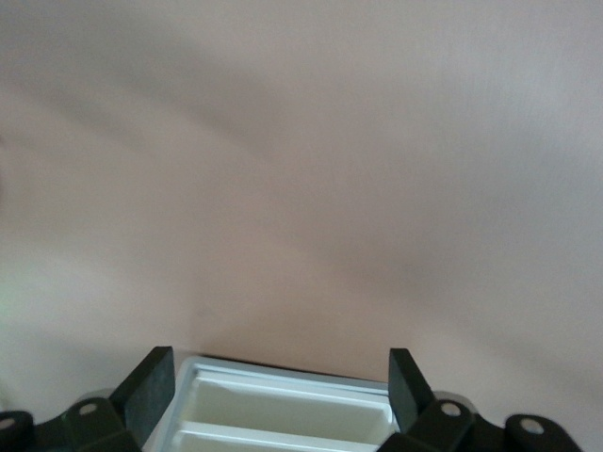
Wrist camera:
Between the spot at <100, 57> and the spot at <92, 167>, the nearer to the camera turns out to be the spot at <100, 57>.
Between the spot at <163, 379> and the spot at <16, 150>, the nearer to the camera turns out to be the spot at <163, 379>.
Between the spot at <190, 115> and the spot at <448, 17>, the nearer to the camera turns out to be the spot at <448, 17>.
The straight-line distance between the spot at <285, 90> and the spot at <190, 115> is 3 inches.
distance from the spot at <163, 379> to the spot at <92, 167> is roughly 10 inches
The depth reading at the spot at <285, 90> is 11 inches.
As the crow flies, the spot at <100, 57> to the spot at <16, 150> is 5 inches.
